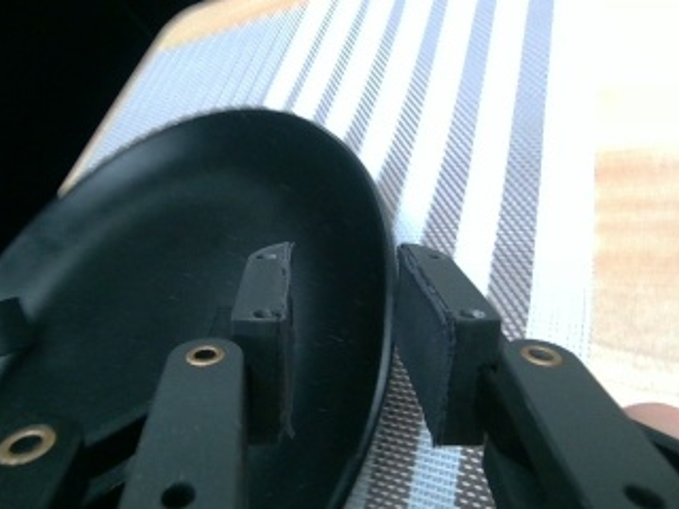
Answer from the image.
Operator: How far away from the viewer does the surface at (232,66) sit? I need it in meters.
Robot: About 0.290 m from the camera.
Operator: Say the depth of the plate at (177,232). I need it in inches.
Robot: 8.1 in.
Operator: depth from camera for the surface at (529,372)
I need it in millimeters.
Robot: It's roughly 69 mm from the lens.
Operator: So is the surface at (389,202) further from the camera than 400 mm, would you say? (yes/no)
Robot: No.
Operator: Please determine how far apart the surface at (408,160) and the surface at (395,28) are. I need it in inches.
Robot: Around 3.7 in.
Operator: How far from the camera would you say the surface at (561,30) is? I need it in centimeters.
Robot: 18.5 cm or so.
